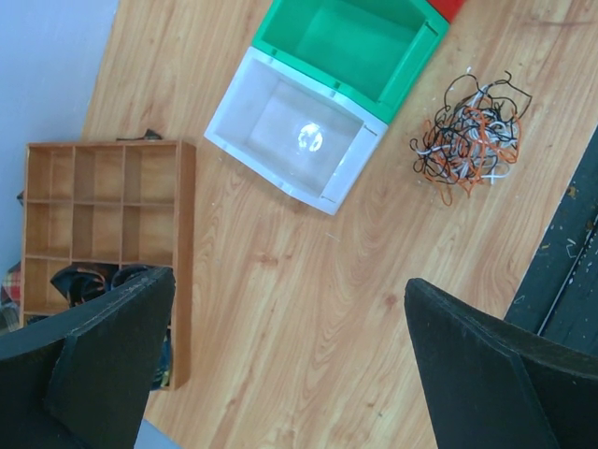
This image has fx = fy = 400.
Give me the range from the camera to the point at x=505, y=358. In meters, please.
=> 0.078 meters
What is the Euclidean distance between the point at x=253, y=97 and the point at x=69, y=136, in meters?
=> 0.369 meters
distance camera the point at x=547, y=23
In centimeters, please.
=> 42.4 centimeters
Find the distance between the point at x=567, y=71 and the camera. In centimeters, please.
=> 41.6 centimeters
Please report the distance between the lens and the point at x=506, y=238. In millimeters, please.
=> 436 millimeters
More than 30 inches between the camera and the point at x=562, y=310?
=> Nope
